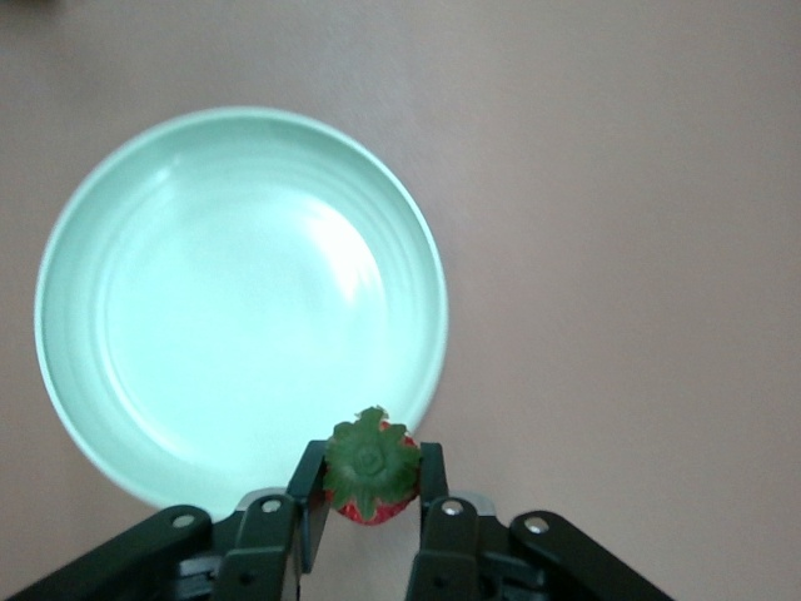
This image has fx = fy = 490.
Input: Would you need to add to the mint-green plate seen at <240, 293>'s x-coordinate to reach the centre's x?
Output: yes
Input: If one sentence says the mint-green plate seen at <240, 293> is not left of centre and another says the mint-green plate seen at <240, 293> is not right of centre, which sentence is wrong, the second or the first?
Output: the first
